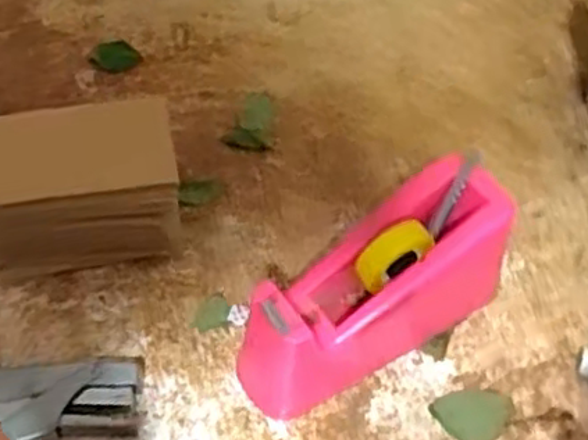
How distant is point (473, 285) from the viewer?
611 millimetres

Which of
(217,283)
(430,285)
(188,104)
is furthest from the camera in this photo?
(188,104)

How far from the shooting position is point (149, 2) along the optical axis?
806 millimetres

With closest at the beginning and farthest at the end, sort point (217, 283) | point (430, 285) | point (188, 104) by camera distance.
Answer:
point (430, 285), point (217, 283), point (188, 104)

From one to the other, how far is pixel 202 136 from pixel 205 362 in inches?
7.84

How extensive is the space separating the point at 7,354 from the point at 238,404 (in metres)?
0.17

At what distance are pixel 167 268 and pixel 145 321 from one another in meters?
0.04

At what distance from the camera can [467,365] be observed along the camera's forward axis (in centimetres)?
62.4

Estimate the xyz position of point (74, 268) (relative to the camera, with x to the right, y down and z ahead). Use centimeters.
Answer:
(-16.4, 3.6, 65.0)

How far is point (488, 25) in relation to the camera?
0.80 m

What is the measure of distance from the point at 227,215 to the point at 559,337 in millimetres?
263

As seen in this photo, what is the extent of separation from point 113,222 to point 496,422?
0.980 feet

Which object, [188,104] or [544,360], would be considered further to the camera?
[188,104]

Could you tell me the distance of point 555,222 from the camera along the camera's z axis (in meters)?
0.69

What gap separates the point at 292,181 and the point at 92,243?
0.565ft

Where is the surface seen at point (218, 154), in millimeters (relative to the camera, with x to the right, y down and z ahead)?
(-61, -53, 715)

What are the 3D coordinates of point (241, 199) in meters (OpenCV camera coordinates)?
(-0.042, -0.017, 0.696)

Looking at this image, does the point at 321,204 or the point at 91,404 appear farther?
the point at 321,204

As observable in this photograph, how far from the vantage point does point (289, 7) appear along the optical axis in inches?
31.37

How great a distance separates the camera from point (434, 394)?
0.62 m

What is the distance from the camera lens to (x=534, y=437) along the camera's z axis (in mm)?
596

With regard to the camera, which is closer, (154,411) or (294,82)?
(154,411)

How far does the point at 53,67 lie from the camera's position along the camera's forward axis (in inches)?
29.78
